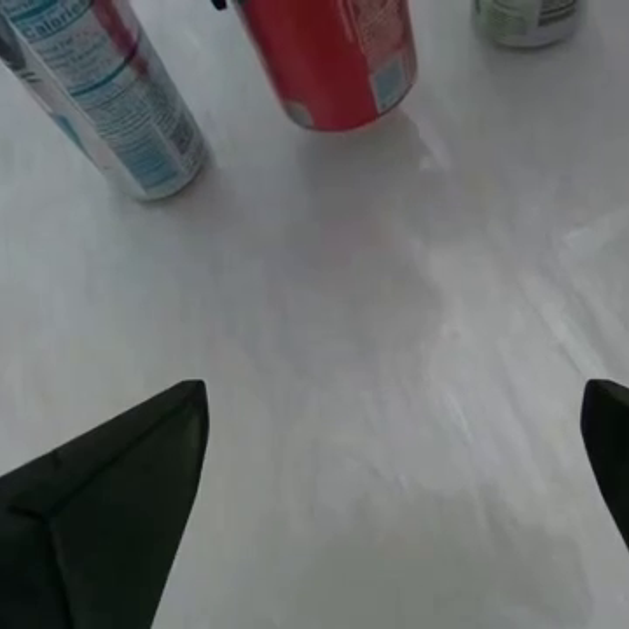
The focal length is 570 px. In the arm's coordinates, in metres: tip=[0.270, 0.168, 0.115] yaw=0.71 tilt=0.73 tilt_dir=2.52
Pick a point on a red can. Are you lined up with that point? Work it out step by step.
Red can: at (336, 44)
Going straight down, the gripper lands at: (439, 467)
Error right in the image: about -0.028 m
Error up in the image: about 0.152 m
Image right, in the arm's axes = (cos(yaw), sin(yaw)) = (cos(0.71), sin(0.71)) = (0.758, 0.652)
Image up, in the arm's axes = (-sin(yaw), cos(yaw)) = (-0.652, 0.758)
Move = error right * image right + error up * image up = -0.028 * (0.758, 0.652) + 0.152 * (-0.652, 0.758) = (-0.120, 0.097) m
Goal = tip + move = (0.270, 0.168) + (-0.120, 0.097) = (0.150, 0.265) m
Distance to move = sqrt((-0.120)^2 + 0.097^2) = 0.154 m
Lined up (within 0.02 m)? 0.154 >= 0.02, so no
